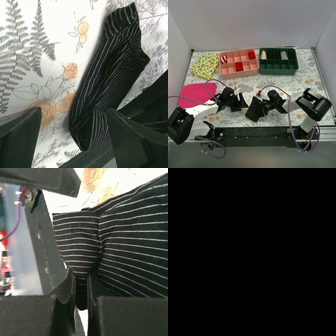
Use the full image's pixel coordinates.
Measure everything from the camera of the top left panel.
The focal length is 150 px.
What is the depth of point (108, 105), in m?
0.21
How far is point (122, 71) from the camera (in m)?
0.20
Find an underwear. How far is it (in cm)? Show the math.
Pixel: (108, 84)
Opposite edges: (83, 151), (137, 14)
Size in the image = √((137 − 83)² + (151 − 14)²) = 147 px
Physical size ≈ 16.6 cm
Distance = focal length × physical size ÷ size in the image = 150 × 16.6 ÷ 147 = 16.9 cm
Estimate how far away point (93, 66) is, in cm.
16.8
